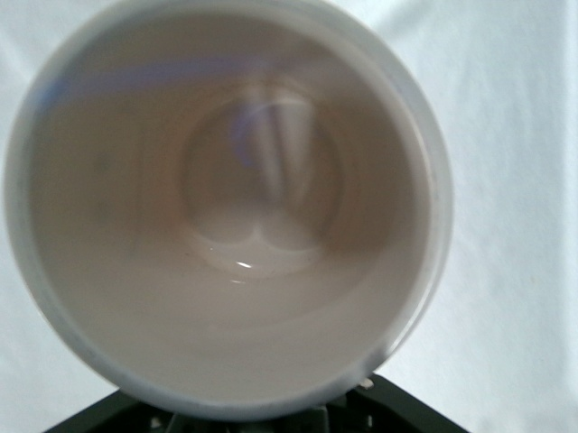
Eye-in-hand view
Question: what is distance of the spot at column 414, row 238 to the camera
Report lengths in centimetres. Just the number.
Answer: 16.7

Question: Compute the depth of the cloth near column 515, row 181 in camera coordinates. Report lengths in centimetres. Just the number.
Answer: 27.2

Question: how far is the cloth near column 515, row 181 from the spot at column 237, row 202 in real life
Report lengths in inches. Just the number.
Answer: 9.2

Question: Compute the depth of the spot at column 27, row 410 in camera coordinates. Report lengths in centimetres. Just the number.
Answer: 28.6

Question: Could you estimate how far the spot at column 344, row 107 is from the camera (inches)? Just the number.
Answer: 5.6

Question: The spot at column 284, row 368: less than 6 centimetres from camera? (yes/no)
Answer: no

